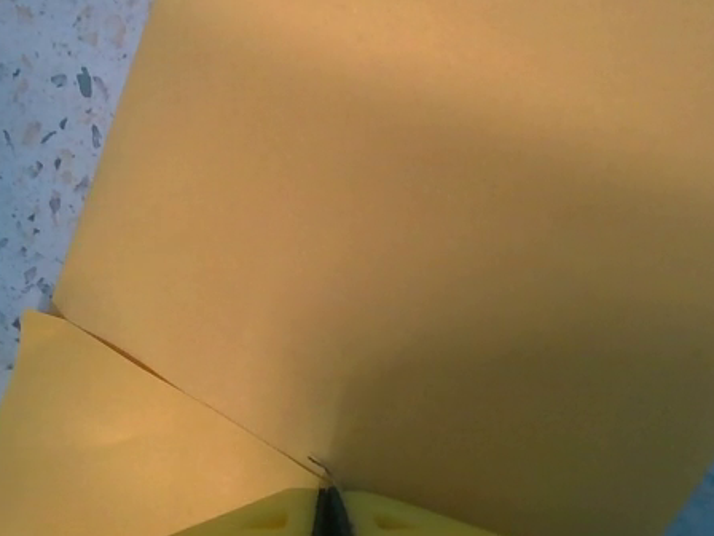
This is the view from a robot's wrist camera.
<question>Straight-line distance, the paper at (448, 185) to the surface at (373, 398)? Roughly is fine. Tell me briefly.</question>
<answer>It's about 3 centimetres.</answer>
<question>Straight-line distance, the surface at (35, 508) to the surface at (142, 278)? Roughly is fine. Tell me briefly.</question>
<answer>It's about 5 centimetres.</answer>
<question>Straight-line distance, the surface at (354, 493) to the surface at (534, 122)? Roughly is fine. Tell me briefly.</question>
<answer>It's about 5 centimetres.</answer>
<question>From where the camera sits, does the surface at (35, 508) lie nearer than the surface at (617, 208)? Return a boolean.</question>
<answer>false</answer>
